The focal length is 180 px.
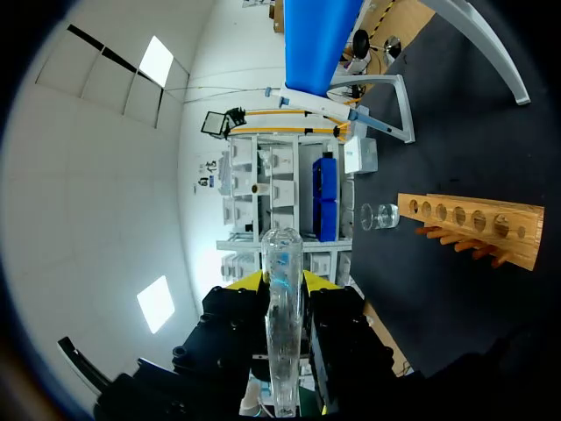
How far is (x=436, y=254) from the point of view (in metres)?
0.242

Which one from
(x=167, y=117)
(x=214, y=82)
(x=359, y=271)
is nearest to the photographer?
(x=359, y=271)

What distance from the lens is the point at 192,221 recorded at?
2.453 m

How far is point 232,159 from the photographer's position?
1811 mm

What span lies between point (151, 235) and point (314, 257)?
196.2cm

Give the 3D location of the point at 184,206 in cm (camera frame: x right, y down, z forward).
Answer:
(-145.8, 1.0, 243.2)

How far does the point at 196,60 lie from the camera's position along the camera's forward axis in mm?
2171

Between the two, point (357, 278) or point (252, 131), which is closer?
point (357, 278)

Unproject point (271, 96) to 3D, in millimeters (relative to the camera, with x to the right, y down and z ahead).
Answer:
(-178, -1491, 2222)

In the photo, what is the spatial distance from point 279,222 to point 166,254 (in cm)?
163.4

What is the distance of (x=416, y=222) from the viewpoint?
0.312m

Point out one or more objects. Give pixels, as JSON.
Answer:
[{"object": "rack", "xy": [473, 224]}, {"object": "glass beaker", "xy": [379, 217]}]

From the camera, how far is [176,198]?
93.87 inches

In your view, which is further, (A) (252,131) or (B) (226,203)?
(B) (226,203)

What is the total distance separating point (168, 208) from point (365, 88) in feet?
10.078

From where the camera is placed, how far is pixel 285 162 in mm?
1812

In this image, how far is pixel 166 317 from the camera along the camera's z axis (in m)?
1.757

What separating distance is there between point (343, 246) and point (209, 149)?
2.108 m
